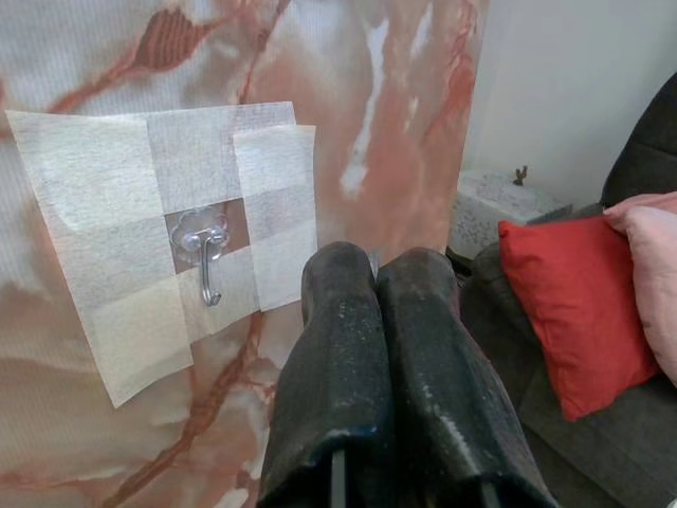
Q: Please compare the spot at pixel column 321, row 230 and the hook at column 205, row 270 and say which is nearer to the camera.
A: hook at column 205, row 270
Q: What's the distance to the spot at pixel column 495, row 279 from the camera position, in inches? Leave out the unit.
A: 36.6
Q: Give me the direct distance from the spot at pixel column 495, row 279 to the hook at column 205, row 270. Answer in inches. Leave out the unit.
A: 33.9
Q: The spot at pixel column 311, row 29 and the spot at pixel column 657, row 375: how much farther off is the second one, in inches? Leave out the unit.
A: 25.3
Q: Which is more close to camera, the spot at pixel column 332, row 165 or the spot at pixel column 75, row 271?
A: spot at pixel column 75, row 271
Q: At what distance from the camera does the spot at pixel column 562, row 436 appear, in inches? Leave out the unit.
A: 35.5
